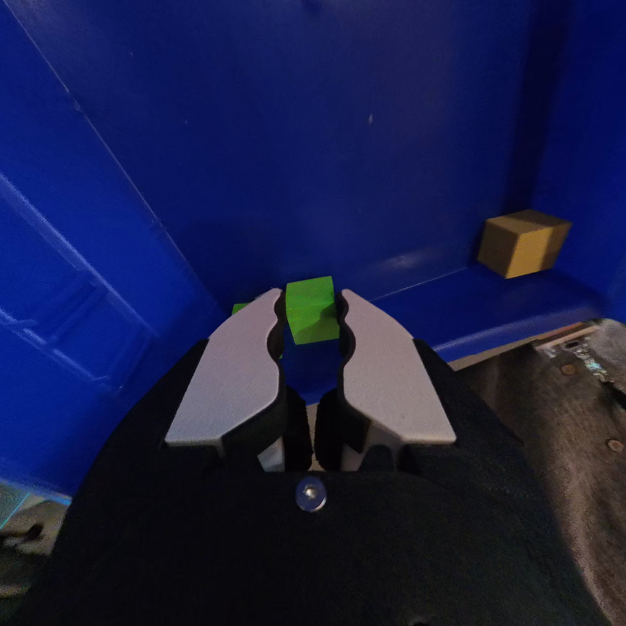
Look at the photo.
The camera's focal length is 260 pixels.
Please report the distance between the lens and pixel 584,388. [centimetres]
Approximately 28.7 centimetres
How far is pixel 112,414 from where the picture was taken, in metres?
Approximately 0.079 metres
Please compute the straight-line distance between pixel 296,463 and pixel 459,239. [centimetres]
Approximately 14.3 centimetres
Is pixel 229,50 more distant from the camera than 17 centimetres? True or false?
False
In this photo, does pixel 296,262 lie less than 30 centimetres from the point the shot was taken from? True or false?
True
